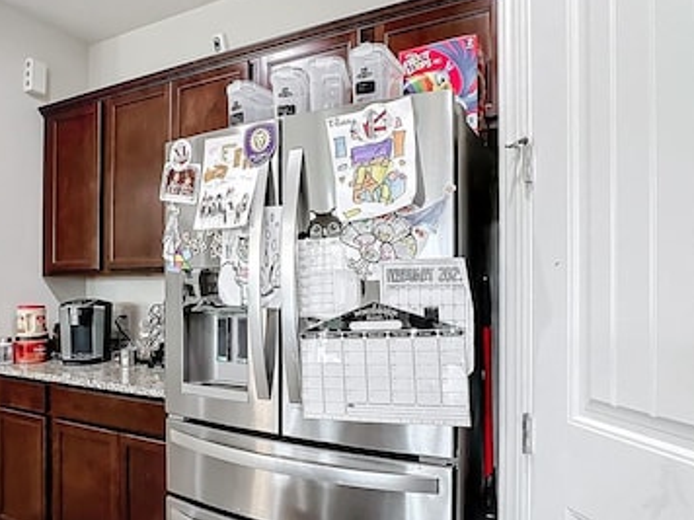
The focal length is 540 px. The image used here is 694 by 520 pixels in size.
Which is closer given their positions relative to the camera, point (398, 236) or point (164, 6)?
point (398, 236)

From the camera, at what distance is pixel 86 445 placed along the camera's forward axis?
225 cm

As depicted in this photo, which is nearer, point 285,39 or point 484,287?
point 484,287

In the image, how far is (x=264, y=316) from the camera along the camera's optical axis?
1.49m

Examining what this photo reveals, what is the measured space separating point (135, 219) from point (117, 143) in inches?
17.1

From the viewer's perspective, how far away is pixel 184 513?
1.66 metres

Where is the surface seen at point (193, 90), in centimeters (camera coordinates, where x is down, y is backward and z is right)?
(-82, -258, -76)

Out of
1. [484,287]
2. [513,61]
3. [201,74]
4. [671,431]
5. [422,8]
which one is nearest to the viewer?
[671,431]

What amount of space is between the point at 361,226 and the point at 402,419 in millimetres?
493

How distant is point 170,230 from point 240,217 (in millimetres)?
324

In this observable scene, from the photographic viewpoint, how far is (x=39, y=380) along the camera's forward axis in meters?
2.40

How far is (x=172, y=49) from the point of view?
308 cm

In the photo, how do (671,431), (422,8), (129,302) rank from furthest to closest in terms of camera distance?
(129,302) > (422,8) > (671,431)

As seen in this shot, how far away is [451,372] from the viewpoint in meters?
1.31

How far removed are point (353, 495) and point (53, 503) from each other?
181 centimetres

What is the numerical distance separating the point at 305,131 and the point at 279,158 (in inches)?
4.1

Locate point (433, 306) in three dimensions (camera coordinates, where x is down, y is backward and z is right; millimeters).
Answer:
(116, -1321, 199)

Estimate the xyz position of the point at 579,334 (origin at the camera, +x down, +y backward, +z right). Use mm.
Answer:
(143, -1067, 431)

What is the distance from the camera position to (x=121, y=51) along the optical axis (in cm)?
326

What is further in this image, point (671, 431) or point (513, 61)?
point (513, 61)

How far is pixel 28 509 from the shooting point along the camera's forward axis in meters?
2.44

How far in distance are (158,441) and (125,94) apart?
1.79 metres

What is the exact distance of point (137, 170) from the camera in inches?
106
